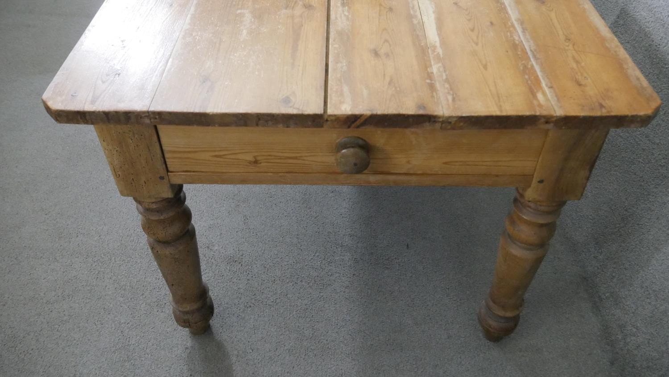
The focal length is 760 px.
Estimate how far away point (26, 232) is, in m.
1.622
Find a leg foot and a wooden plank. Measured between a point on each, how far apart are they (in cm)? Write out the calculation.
Leg foot: pixel (517, 263), depth ≈ 124.1 cm
Wooden plank: pixel (324, 142), depth ≈ 108.4 cm
Difference across the image ≈ 36.4 cm
Depth difference = 124.1 - 108.4 = 15.7 cm
Total distance = sqrt(difference across the image^2 + depth difference^2) = sqrt(36.4^2 + 15.7^2) = 39.6 cm
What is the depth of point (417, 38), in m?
1.144
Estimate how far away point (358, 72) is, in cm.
107.7
